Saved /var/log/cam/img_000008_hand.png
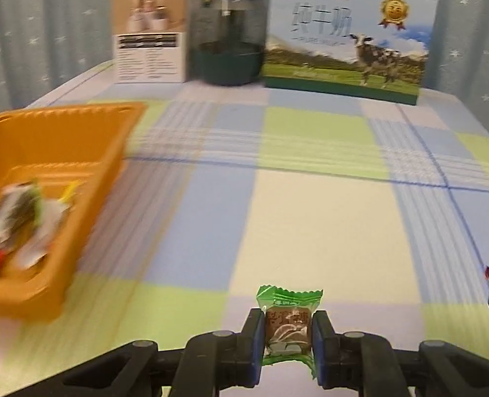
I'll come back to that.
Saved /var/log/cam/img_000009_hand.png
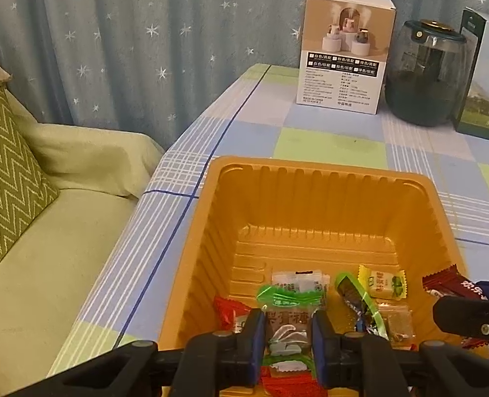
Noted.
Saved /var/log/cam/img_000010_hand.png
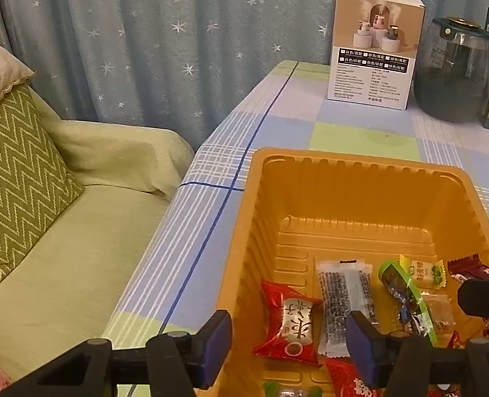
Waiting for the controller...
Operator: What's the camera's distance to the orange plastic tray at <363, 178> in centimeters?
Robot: 33.3
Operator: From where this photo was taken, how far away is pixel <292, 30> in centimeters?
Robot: 73.6
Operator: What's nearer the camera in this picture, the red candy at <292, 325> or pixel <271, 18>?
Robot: red candy at <292, 325>
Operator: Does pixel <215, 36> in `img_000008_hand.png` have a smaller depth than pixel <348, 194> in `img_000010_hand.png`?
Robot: no
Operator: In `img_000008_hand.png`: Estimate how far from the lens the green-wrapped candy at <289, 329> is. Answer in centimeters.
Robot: 13.6
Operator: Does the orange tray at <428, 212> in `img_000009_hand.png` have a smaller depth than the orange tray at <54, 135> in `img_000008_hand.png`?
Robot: yes
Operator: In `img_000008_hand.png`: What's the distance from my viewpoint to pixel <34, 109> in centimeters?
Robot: 37.7
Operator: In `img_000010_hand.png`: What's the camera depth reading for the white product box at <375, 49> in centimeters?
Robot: 49.8
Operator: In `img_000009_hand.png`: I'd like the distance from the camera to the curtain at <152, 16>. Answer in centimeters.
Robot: 75.7
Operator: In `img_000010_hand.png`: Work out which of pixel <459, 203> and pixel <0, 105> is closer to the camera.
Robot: pixel <459, 203>
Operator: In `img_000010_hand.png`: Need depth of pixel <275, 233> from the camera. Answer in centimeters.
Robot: 33.9
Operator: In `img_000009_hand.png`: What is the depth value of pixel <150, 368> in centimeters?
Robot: 8.6
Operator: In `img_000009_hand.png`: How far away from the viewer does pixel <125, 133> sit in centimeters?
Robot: 86.4
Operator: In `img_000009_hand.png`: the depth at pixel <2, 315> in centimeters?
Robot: 64.2
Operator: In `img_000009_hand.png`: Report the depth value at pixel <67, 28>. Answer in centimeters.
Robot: 82.9
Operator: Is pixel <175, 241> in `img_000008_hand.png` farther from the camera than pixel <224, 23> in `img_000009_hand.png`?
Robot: no
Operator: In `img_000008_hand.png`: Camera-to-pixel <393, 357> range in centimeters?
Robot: 7.9
